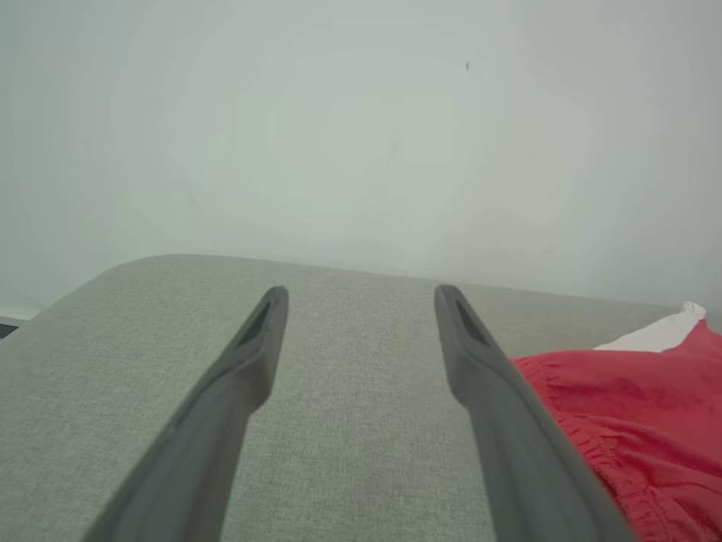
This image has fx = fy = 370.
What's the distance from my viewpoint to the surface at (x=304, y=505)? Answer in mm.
Somewhere near 202 millimeters.
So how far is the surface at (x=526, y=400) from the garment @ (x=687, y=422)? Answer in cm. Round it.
Around 23 centimeters, point to point.
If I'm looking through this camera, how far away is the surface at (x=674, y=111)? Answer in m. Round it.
0.48 meters.
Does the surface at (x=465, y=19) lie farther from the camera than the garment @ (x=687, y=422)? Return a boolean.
True
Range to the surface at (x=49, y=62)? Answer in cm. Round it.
It's 52 centimeters away.
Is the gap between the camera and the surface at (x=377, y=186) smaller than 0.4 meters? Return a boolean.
False
